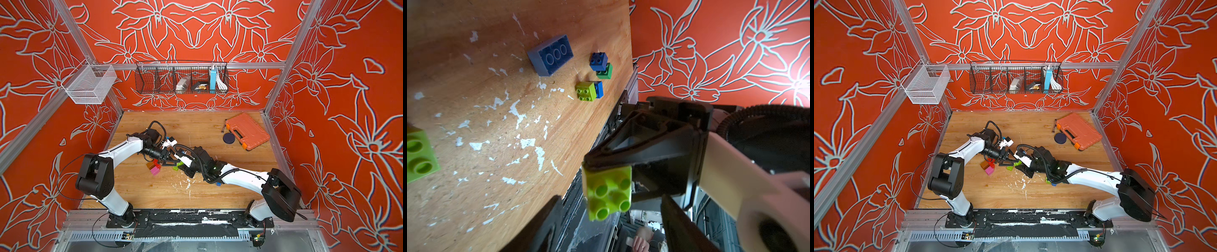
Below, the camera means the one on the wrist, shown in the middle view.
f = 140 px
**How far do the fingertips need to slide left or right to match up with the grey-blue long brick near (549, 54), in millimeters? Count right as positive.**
-82

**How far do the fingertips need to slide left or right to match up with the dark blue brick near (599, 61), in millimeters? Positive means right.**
-25

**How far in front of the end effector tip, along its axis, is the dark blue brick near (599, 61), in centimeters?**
26.9

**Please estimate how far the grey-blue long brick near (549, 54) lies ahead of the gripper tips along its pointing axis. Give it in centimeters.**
14.5

